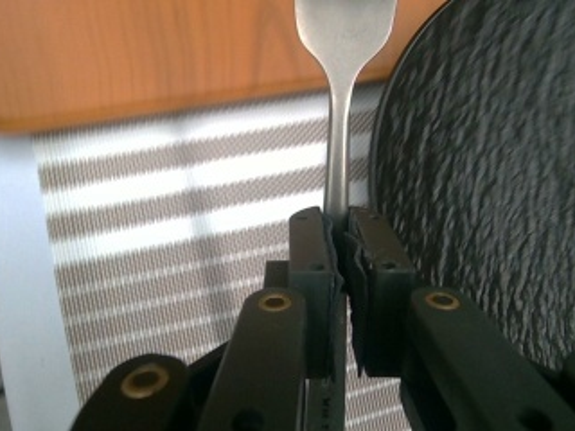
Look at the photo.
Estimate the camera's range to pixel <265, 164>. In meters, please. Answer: about 0.188 meters
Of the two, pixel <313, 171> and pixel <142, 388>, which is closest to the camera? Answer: pixel <142, 388>
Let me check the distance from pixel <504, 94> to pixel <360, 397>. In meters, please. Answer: about 0.163 meters
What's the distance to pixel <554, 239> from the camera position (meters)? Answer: about 0.193 meters
